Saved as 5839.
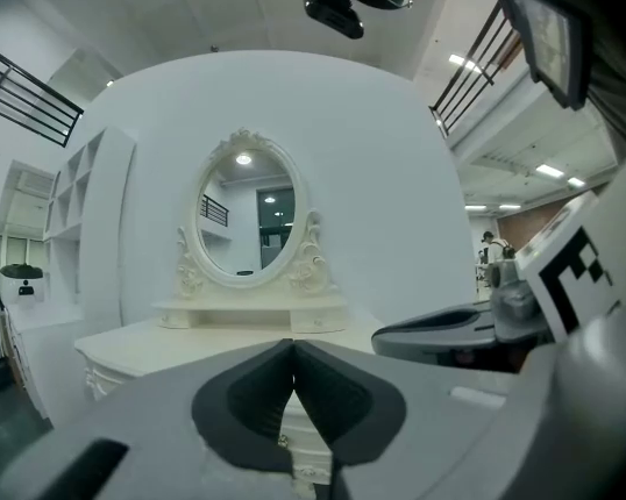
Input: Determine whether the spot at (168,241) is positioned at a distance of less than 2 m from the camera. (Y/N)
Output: Y
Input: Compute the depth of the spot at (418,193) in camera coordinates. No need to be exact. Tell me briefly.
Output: 0.72 m, roughly.
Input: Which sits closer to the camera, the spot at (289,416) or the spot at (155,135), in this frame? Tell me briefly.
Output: Looks like the spot at (289,416).
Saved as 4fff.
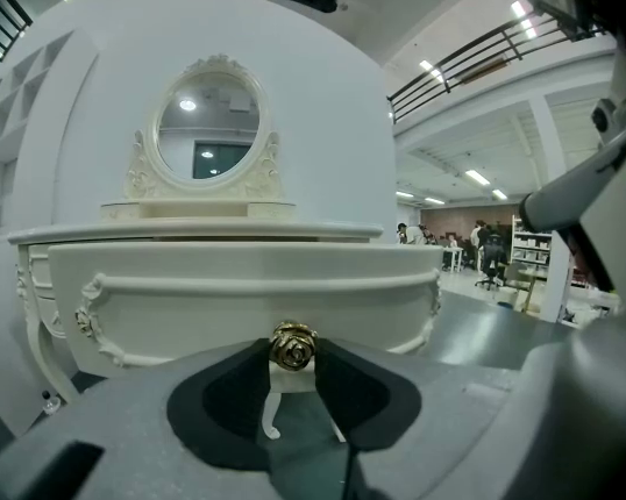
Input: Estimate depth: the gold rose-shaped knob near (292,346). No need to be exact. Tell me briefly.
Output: That's 0.11 m.
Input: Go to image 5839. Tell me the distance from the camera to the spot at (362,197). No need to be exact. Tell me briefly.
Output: Close to 0.72 m.
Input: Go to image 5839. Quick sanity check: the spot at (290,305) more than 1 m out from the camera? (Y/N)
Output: N
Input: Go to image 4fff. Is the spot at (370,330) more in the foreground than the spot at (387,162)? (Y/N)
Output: Y
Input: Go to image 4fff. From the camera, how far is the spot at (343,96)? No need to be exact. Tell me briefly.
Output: Estimated at 0.84 m.
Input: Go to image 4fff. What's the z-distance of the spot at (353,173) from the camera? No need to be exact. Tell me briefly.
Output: Approximately 0.88 m.
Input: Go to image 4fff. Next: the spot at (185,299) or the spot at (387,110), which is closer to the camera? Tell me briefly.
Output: The spot at (185,299), it seems.
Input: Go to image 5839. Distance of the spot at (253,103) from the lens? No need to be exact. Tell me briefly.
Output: The spot at (253,103) sits about 0.78 m away.
